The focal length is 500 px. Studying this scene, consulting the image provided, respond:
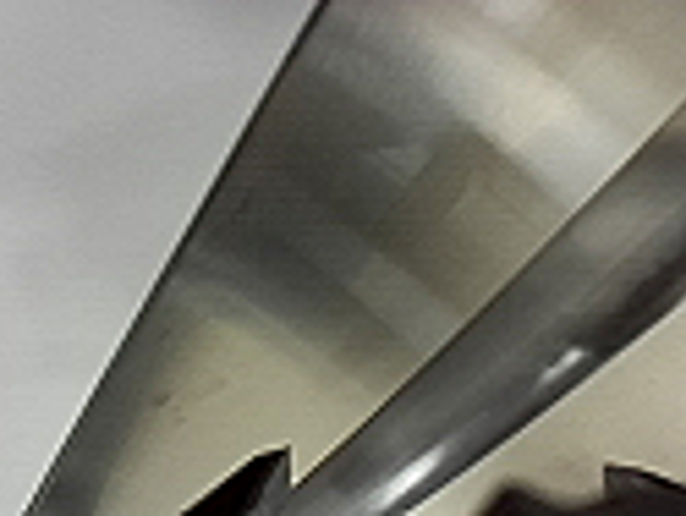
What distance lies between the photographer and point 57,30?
0.10 m

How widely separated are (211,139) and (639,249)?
0.425 feet

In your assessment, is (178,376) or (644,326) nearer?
(644,326)

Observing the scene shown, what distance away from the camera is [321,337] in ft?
0.57

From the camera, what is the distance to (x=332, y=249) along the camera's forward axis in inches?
5.81

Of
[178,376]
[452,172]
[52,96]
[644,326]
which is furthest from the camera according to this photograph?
[178,376]

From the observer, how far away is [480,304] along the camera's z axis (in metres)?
0.16

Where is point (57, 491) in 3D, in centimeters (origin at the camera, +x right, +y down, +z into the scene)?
(-12.5, 10.3, 22.5)

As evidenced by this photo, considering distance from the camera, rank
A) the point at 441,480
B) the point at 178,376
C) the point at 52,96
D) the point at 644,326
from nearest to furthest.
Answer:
the point at 52,96 < the point at 644,326 < the point at 178,376 < the point at 441,480

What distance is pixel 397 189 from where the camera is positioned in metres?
0.13

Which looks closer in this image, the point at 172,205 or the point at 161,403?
the point at 172,205

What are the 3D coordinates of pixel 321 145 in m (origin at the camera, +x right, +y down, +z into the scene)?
(-0.005, -0.028, 0.124)

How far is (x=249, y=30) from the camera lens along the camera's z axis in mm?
102

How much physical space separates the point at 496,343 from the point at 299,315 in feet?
0.24

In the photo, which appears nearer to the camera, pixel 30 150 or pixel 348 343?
pixel 30 150

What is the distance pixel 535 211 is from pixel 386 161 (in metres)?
0.04

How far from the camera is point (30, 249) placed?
0.13 meters

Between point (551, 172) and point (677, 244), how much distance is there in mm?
56

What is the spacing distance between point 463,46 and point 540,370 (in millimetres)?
119

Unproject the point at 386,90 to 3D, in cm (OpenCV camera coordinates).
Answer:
(1.0, -4.0, 11.7)

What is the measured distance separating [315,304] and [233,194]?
0.05 meters

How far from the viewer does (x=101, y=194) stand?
0.407ft

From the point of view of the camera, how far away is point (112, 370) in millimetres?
172
